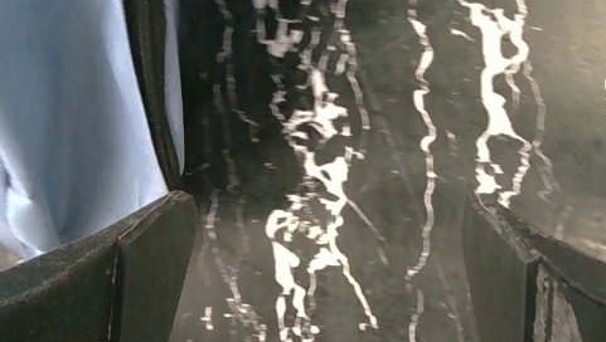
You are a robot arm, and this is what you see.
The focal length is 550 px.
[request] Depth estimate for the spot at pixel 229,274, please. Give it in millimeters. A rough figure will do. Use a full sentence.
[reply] The depth of the spot at pixel 229,274 is 372 millimetres.
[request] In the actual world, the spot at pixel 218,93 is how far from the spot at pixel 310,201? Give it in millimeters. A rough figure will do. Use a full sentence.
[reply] The spot at pixel 310,201 lies at a distance from the spot at pixel 218,93 of about 96 millimetres.
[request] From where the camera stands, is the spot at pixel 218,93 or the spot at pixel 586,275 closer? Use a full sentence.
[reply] Between the spot at pixel 218,93 and the spot at pixel 586,275, the one closer to the camera is the spot at pixel 586,275.
